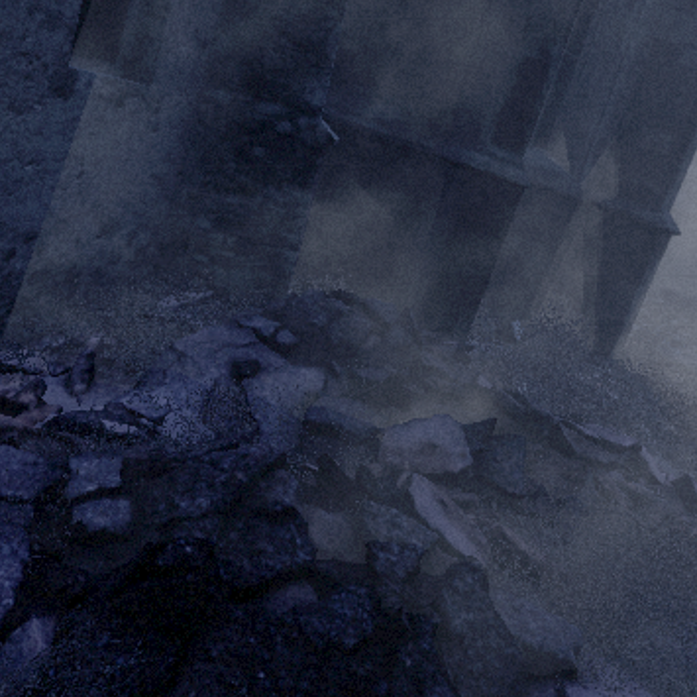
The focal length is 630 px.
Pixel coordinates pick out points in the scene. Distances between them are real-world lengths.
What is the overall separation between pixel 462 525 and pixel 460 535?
129 millimetres

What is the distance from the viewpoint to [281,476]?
308cm

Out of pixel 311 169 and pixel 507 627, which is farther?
pixel 311 169

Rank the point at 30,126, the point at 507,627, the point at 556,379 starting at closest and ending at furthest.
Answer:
the point at 507,627 → the point at 30,126 → the point at 556,379

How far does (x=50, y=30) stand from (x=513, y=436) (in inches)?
157

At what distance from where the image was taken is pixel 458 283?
22.2 feet

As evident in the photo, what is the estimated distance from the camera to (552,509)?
441 cm

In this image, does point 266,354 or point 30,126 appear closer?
point 30,126

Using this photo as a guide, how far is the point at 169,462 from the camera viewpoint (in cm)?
316

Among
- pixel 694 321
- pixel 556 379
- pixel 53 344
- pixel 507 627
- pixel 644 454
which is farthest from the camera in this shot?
pixel 694 321

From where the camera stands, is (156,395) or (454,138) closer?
(156,395)

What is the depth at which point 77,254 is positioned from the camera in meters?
5.00

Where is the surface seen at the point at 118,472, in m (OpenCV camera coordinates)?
(-1.02, 0.53, 3.02)

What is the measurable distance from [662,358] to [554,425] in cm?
596

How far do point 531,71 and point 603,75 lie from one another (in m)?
2.71

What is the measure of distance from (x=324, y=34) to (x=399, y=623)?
4.92 meters

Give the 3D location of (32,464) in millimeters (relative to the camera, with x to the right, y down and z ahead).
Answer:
(-1397, 486, 3025)

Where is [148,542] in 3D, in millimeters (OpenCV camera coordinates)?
(-779, 741, 2699)

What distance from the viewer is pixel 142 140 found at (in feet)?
16.8

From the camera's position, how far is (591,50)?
800cm

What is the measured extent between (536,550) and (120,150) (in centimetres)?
416

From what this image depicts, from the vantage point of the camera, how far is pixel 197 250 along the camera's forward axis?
621 centimetres

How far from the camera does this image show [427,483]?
373cm
